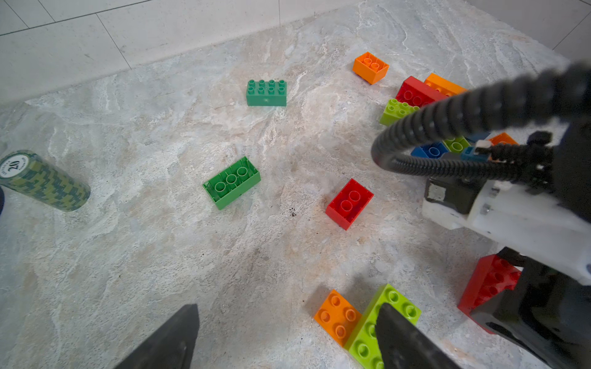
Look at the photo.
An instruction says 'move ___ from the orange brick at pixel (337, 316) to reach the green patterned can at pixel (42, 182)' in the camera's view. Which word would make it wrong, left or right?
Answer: right
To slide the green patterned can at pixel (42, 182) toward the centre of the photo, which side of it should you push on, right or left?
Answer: left
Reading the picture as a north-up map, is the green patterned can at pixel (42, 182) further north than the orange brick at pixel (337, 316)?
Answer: yes
